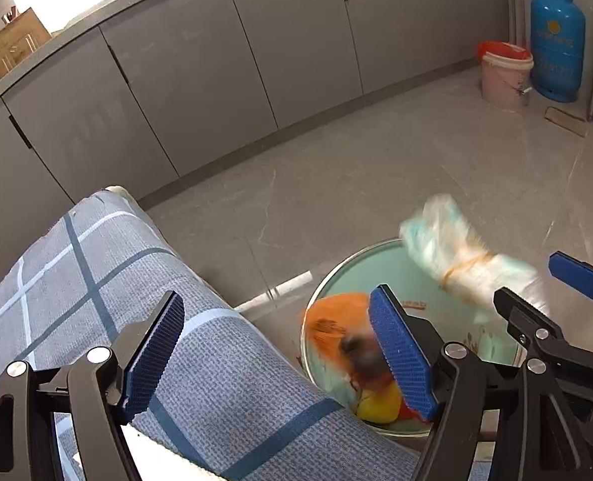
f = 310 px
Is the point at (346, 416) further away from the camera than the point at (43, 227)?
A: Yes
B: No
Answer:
B
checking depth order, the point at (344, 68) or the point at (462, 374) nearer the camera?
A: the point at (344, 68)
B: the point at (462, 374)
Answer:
B
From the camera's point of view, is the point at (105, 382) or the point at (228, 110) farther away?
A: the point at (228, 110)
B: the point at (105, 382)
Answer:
A
